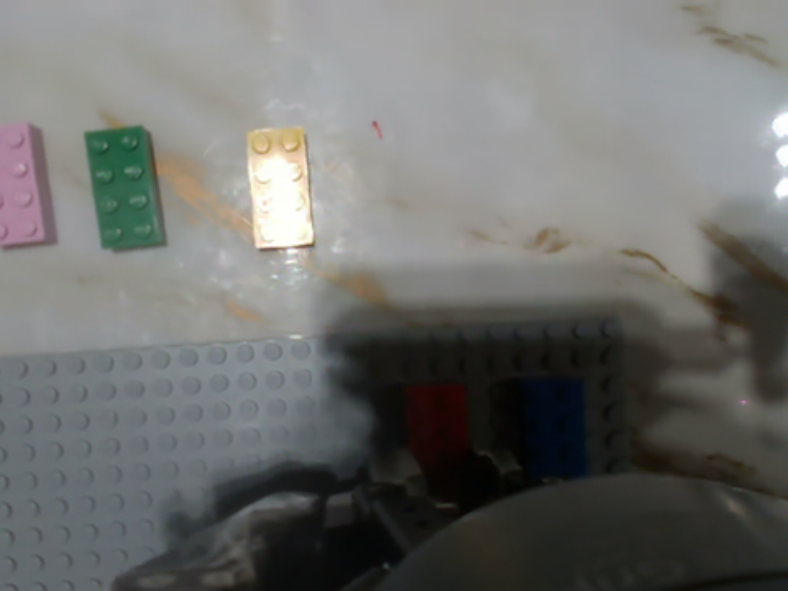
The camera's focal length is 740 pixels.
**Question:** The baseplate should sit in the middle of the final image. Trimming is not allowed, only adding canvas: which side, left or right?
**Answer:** Left

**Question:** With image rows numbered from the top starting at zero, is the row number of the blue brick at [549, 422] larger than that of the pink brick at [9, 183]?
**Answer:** Yes

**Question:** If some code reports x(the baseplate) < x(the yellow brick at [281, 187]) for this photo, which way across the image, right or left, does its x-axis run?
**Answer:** Right

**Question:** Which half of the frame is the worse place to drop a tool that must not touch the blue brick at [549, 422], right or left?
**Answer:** Right

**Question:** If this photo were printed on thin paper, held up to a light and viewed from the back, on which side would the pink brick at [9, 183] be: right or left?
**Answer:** Right

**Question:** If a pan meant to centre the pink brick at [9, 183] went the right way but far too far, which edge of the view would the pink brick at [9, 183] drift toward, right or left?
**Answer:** Right

